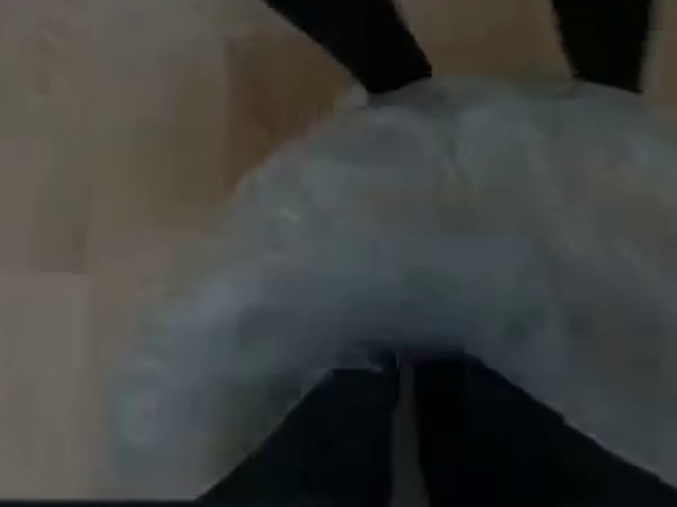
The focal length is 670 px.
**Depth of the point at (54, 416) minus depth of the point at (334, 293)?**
Approximately 8.7 cm

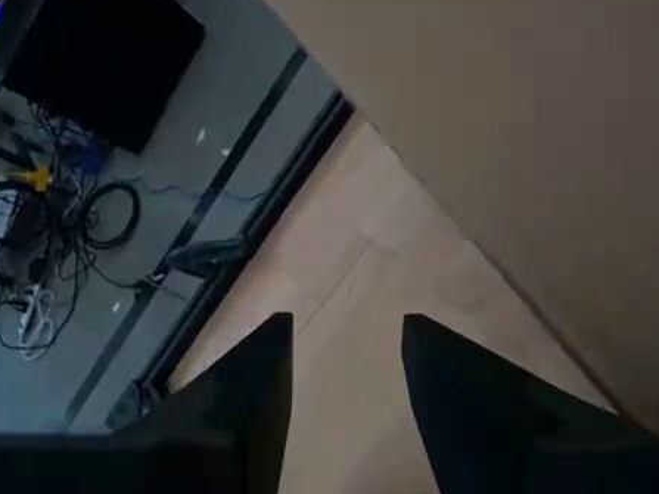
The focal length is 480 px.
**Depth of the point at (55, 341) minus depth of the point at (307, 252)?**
Approximately 165.0 cm

